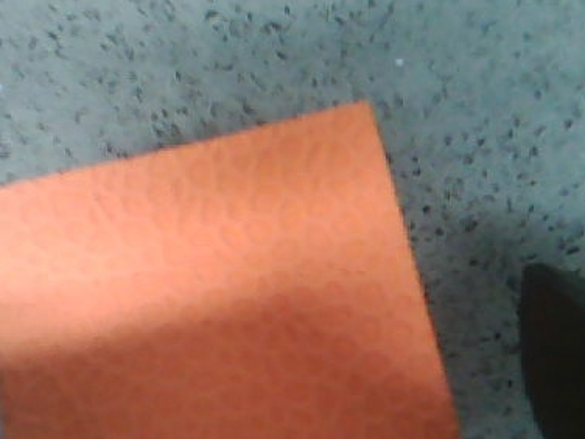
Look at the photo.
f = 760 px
Q: For this image, is the camera closer to the spot at (x=255, y=380) or not, when compared with the spot at (x=417, y=84)? Answer yes or no.
A: Yes.
Q: How far does the spot at (x=167, y=128) sit from the spot at (x=369, y=187)?
A: About 83 mm.
Q: Need depth of the spot at (x=506, y=389) from the camera.
A: About 164 mm.
Q: is the spot at (x=369, y=187) behind the spot at (x=167, y=128) depth-wise
Answer yes or no.
A: No.
Q: what is distance of the spot at (x=456, y=189) to the camera
A: About 171 mm.
Q: please estimate depth for the spot at (x=269, y=120)
A: About 175 mm.
